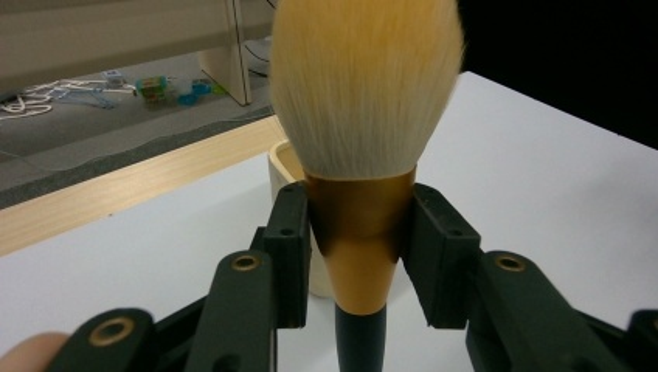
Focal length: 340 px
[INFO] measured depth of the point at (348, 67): 6.2 centimetres.
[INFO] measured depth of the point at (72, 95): 179.7 centimetres.
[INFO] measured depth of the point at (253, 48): 228.2 centimetres.
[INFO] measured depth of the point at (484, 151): 43.4 centimetres.
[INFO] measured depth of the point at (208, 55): 188.7 centimetres.
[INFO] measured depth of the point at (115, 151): 146.6 centimetres.
